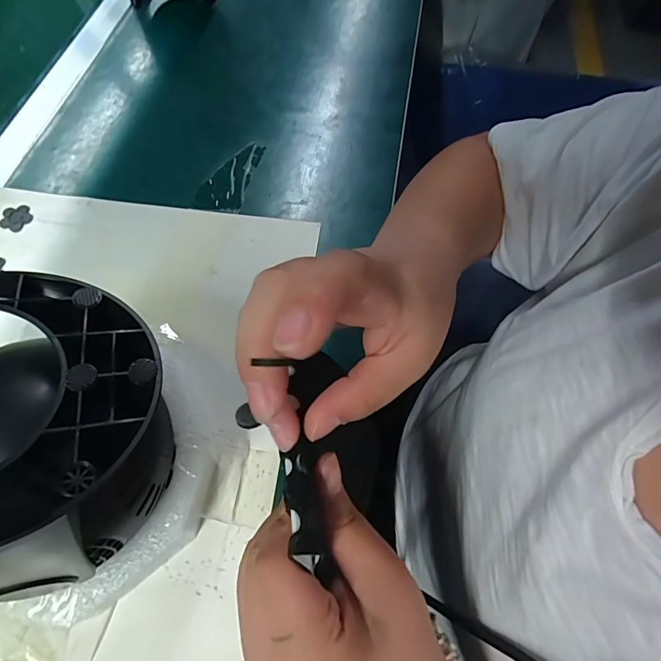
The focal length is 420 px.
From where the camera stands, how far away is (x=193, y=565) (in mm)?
253

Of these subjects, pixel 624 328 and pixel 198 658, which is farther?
pixel 198 658

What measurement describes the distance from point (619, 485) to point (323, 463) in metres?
0.141

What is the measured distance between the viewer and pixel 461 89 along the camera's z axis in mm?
731

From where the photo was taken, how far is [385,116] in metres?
0.422

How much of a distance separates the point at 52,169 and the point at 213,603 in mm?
387

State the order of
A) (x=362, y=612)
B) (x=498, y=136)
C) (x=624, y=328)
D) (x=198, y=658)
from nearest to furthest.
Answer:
1. (x=362, y=612)
2. (x=624, y=328)
3. (x=198, y=658)
4. (x=498, y=136)

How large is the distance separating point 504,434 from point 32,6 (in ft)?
5.318

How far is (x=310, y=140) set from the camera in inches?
15.68

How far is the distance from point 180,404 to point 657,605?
24.2cm

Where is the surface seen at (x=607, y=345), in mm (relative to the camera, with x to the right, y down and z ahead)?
(137, 7, 216)

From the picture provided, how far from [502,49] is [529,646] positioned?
2.969 ft

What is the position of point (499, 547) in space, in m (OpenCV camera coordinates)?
(0.089, 0.114, 0.237)

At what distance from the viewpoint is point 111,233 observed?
34.8cm

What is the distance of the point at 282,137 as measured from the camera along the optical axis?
0.400 m

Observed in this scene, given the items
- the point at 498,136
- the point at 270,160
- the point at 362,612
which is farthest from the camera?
the point at 270,160

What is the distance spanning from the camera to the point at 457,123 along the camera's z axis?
77.5cm

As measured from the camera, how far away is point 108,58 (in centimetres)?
44.4

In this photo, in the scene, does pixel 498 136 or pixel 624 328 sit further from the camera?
pixel 498 136

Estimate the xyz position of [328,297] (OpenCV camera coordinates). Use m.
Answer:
(-0.001, -0.009, 0.112)

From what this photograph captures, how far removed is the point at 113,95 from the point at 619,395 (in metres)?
0.508

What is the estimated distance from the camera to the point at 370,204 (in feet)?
1.219

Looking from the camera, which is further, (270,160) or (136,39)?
(136,39)
